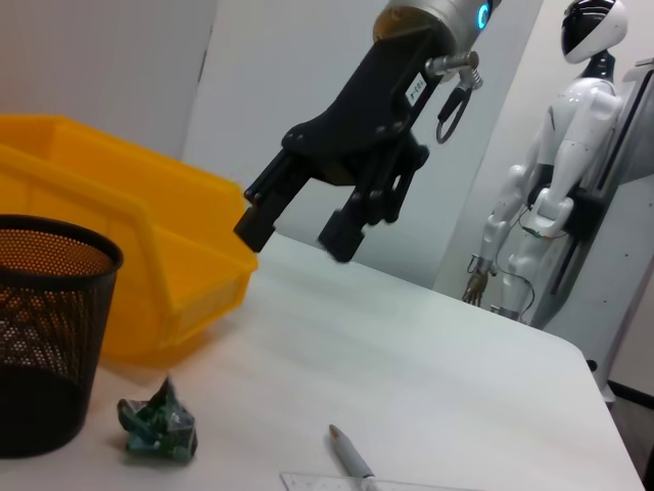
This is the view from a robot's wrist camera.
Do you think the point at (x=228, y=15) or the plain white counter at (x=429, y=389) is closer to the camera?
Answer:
the plain white counter at (x=429, y=389)
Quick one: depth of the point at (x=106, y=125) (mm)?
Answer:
697 mm
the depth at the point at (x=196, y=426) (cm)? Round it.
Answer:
39 cm
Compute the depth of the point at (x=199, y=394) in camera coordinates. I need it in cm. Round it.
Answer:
43 cm
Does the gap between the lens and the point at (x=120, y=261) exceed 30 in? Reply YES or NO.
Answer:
NO
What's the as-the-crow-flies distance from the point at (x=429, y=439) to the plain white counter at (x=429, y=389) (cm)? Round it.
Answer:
8 cm
